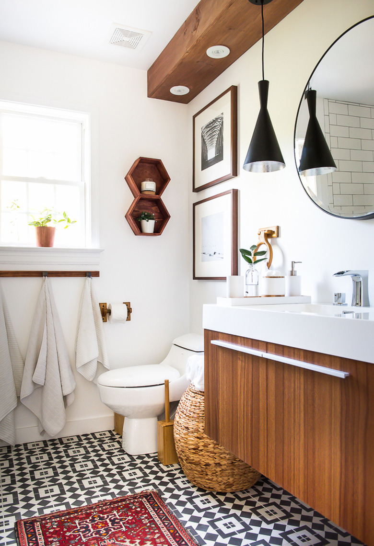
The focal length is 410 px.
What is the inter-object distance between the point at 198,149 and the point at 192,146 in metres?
0.12

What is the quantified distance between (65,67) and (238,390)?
7.85 feet

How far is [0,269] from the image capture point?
8.41 ft

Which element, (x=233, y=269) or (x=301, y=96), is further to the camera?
(x=233, y=269)

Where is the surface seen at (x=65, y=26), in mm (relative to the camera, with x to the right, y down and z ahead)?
(-713, -1453, 2436)

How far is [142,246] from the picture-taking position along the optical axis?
2.97 m

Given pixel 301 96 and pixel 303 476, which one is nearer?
pixel 303 476

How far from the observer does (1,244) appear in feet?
8.55

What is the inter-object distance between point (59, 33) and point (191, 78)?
33.1 inches

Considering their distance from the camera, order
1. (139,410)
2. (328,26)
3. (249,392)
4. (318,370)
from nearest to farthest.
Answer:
(318,370)
(249,392)
(328,26)
(139,410)

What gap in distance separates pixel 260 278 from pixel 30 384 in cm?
153

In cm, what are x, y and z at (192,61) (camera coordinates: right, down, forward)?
(3, -125, 244)

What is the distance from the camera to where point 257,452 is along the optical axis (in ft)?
4.70

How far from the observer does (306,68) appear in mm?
1895

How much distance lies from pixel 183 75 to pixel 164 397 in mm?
1994

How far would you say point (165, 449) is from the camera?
226 centimetres

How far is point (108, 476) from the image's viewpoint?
2.13 meters

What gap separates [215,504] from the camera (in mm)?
1844

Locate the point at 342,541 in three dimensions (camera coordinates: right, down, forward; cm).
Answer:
(58, 101, 155)

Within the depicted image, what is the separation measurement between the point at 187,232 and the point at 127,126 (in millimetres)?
872

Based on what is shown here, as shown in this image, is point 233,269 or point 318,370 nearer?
point 318,370

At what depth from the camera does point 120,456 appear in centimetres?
238

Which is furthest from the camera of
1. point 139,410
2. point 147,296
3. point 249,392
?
point 147,296
